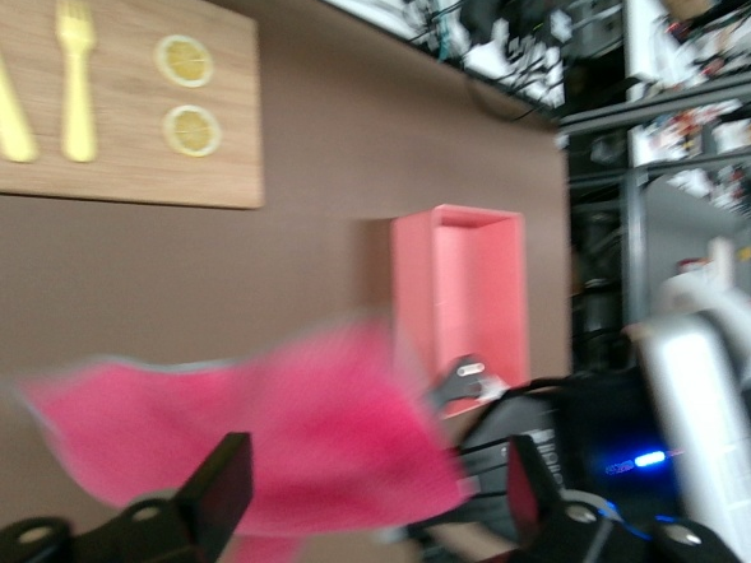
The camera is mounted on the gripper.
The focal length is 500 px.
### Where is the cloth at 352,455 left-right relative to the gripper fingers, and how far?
Left 0.012m.

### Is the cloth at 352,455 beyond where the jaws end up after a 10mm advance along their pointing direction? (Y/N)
Y.

